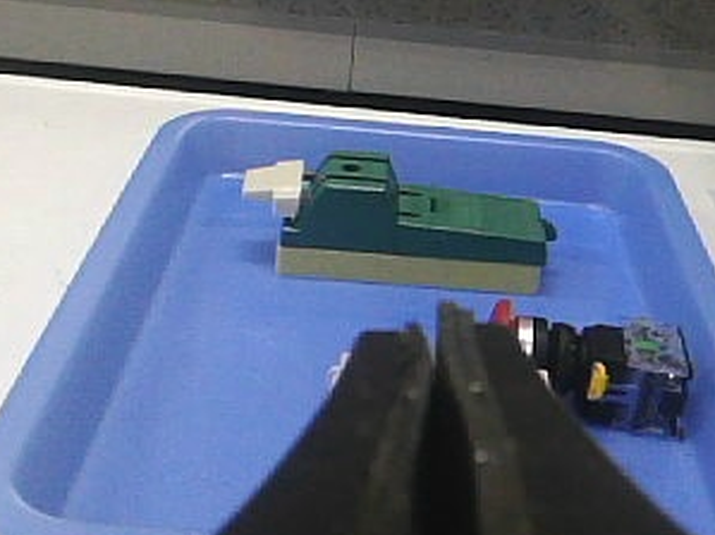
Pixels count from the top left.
Prompt: Point (x=350, y=13): less than 170 centimetres from camera? Reply YES or NO.
Response: YES

Prompt: Judging from the image, how far is point (x=75, y=144) from point (x=211, y=275)? Roughly is fine. Say it as you would aloud.
Response: sixteen centimetres

Prompt: the camera and point (x=51, y=225) less than 90 centimetres apart? Reply YES or NO.
Response: YES

Prompt: I'm trying to tell which is farther from the camera, point (x=211, y=275) or point (x=75, y=144).
Response: point (x=75, y=144)

